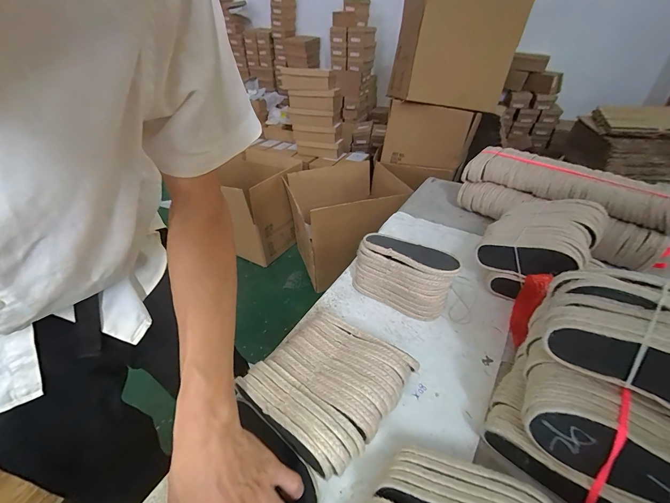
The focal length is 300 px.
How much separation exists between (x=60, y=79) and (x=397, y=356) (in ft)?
1.33

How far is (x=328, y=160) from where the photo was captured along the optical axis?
1725 millimetres

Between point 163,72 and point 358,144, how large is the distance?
1933mm

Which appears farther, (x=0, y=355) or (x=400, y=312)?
(x=400, y=312)

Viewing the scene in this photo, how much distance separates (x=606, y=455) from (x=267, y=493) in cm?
30.6

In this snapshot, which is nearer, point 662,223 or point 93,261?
point 93,261

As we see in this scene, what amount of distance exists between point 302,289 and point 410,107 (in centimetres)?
101.5

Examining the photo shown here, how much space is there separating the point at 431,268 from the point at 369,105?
2324 mm

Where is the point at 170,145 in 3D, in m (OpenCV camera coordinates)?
(-0.147, -0.094, 0.271)

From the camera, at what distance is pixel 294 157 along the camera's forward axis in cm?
170.5

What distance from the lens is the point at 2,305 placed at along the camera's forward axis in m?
0.24

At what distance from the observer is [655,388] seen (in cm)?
25.8

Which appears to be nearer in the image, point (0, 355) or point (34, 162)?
point (34, 162)

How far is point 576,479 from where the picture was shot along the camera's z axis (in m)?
0.29

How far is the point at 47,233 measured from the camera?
0.753 ft

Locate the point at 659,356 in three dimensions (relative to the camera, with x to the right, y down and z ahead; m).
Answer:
(0.263, 0.085, 0.245)

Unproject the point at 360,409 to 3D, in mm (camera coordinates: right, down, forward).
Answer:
(29, 178, 341)

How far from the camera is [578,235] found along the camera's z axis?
0.48m

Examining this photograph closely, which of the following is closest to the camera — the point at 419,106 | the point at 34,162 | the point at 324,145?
the point at 34,162

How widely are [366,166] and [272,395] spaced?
1427 mm

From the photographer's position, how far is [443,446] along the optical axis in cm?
36.9

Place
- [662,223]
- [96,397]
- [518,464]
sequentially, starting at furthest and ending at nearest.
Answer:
[662,223] > [96,397] > [518,464]

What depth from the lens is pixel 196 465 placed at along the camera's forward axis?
0.856ft
